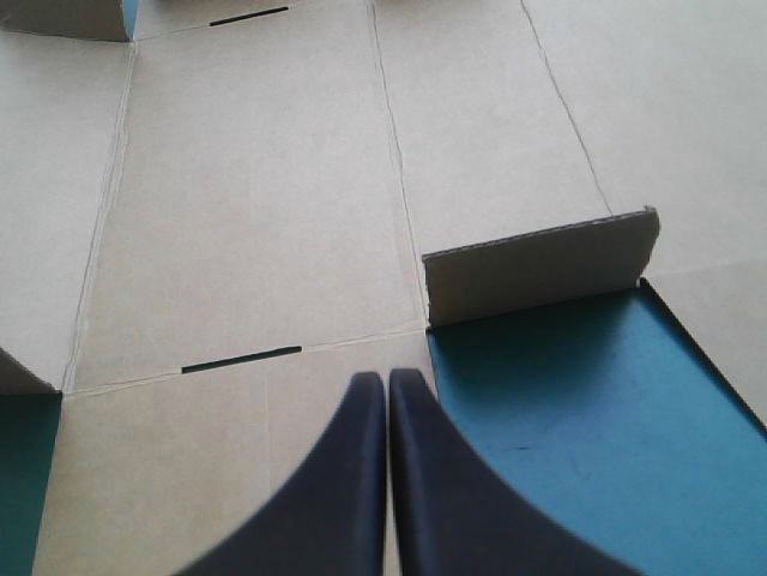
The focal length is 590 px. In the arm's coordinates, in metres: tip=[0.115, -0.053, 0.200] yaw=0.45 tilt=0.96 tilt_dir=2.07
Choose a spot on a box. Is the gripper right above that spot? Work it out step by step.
Box: pixel (253, 204)
Going straight down, the gripper lands at: (411, 534)
Error right in the image ~ -0.080 m
Error up in the image ~ 0.174 m
Image right, in the arm's axes = (cos(yaw), sin(yaw)) = (cos(0.45), sin(0.45)) = (0.900, 0.435)
Image up, in the arm's axes = (-sin(yaw), cos(yaw)) = (-0.435, 0.900)
Move = error right * image right + error up * image up = -0.080 * (0.900, 0.435) + 0.174 * (-0.435, 0.900) = (-0.148, 0.122) m
Goal = tip + move = (0.115, -0.053) + (-0.148, 0.122) = (-0.033, 0.069) m
Length of the move = sqrt((-0.148)**2 + 0.122**2) = 0.192 m
Lined up (within 0.02 m)? 0.192 >= 0.02, so no
